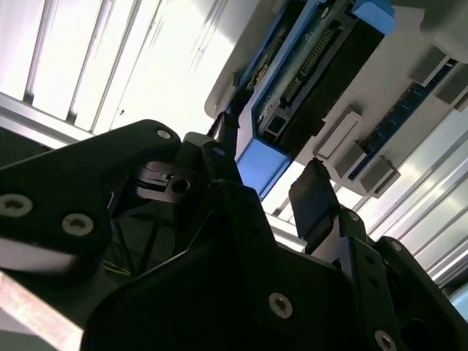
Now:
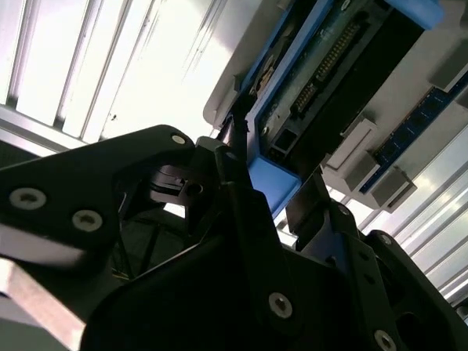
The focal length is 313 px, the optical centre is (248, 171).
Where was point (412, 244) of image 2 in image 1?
[400, 229]
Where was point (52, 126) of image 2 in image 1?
[65, 120]
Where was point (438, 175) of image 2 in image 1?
[421, 163]
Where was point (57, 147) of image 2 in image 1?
[69, 140]
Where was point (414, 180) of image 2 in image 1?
[399, 168]
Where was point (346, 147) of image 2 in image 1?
[336, 137]
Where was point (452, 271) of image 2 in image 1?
[437, 254]
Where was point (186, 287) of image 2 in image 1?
on the gripper
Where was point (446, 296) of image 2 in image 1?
[432, 278]
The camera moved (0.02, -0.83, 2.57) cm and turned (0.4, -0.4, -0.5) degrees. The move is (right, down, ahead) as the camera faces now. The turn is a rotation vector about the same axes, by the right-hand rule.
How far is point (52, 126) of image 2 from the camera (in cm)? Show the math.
Match in image 1: (65, 120)
Lens distortion: small
With the camera's turn undone = (65, 120) rotated by (-0.4, 0.4, 0.5) degrees = (69, 121)
Disparity in x = 69 - 52 = 17 px
Pixels from centre = 69 - 248 = -179 px
Depth = (focal length * move right - pixels from centre * move ahead) / disparity = (313 * 0.02 - (-179) * 2.57) / 17 = (6.26 - (-460.03)) / 17 = 466.29 / 17 = 27.4 cm
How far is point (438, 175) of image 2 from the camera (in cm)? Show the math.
Match in image 1: (421, 163)
Lens distortion: small
With the camera's turn undone = (421, 163) rotated by (-0.4, 0.4, 0.5) degrees = (424, 167)
Disparity in x = 424 - 438 = -14 px
Pixels from centre = 424 - 248 = 176 px
Depth = (focal length * move right - pixels from centre * move ahead) / disparity = (313 * 0.02 - 176 * 2.57) / (-14) = (6.26 - 452.32) / (-14) = -446.06 / (-14) = 31.9 cm
